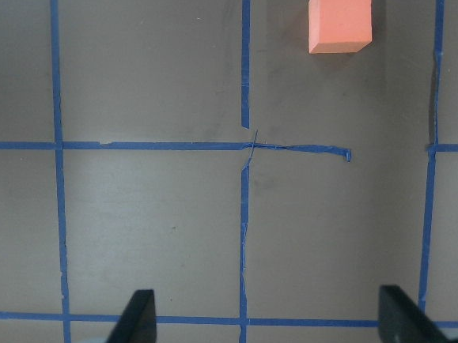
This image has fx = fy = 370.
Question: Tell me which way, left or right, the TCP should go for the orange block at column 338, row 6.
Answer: right

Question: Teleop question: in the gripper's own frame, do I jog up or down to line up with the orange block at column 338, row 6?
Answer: up

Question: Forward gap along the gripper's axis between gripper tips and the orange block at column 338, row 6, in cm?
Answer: 25.4 centimetres

